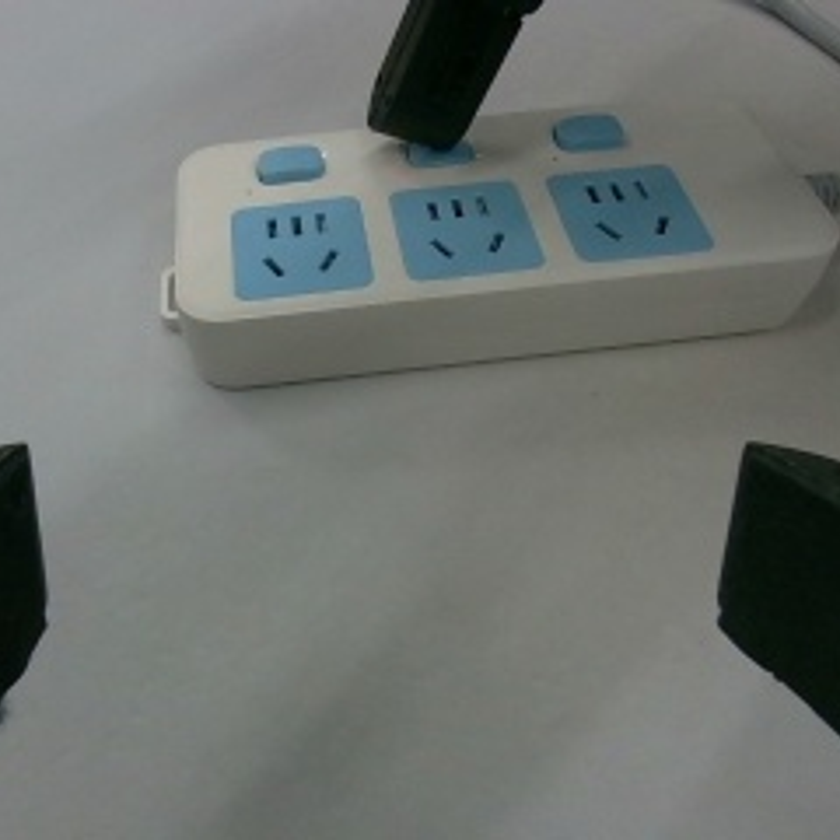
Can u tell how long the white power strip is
0.165 meters
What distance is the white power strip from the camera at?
0.189 meters
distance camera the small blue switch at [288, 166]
0.207 meters
